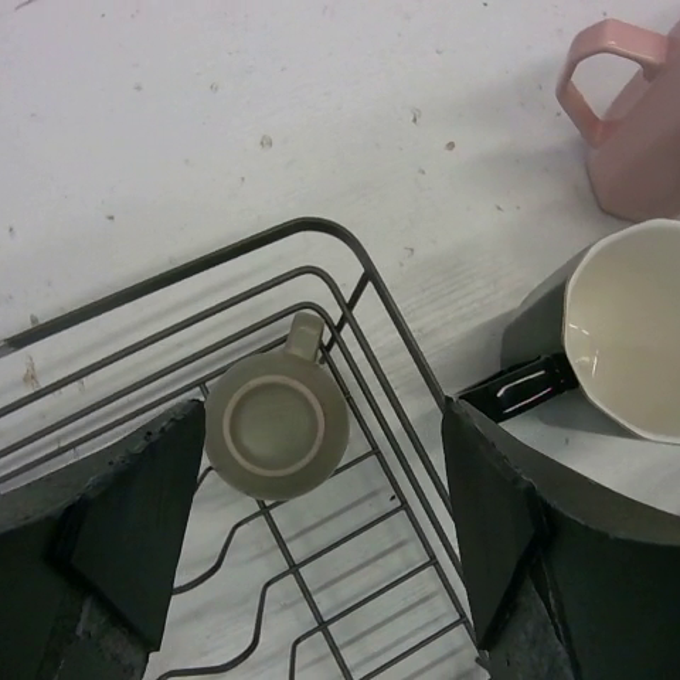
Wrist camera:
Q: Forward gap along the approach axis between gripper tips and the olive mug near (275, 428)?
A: 40 mm
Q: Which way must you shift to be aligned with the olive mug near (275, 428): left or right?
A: left
